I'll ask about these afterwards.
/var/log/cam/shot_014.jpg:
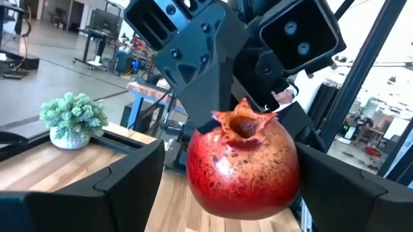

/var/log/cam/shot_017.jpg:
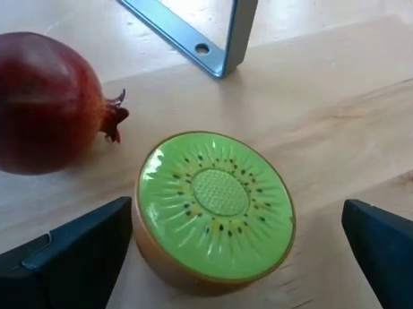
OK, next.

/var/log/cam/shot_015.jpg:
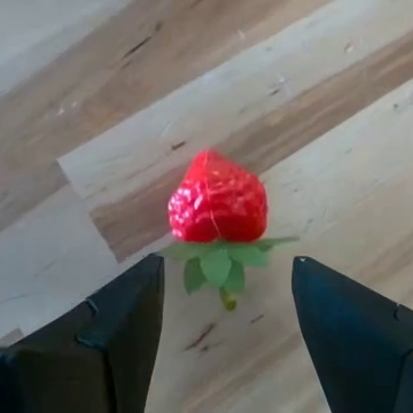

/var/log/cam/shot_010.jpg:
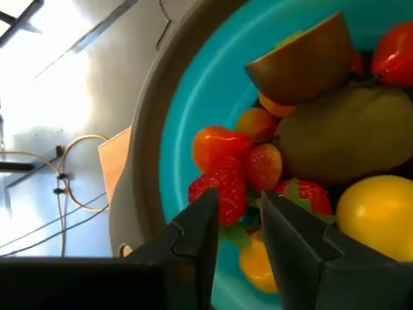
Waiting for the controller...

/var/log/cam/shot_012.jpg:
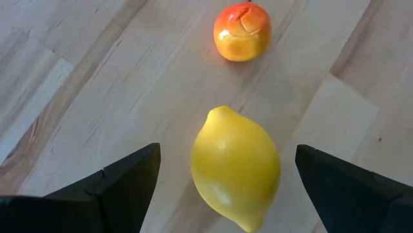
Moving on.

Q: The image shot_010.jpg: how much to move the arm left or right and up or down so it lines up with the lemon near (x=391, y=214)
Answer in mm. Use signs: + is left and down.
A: [-62, +5]
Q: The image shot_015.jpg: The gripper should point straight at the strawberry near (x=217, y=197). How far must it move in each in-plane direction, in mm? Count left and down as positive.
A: [+3, -21]
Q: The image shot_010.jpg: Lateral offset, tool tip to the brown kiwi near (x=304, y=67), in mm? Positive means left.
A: -30
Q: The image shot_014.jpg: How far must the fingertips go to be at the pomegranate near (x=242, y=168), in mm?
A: 37
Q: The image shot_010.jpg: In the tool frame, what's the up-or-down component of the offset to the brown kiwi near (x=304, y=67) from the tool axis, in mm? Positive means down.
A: -51
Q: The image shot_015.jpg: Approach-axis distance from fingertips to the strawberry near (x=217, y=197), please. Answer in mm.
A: 7
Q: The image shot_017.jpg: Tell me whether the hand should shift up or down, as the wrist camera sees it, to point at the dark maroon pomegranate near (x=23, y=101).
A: up
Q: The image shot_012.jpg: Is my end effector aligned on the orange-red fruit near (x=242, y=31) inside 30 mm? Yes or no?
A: No.
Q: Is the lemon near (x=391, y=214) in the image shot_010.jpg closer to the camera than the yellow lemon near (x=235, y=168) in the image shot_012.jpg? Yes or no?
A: No.
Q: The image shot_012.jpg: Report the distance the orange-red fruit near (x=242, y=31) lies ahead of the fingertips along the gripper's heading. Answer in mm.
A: 20
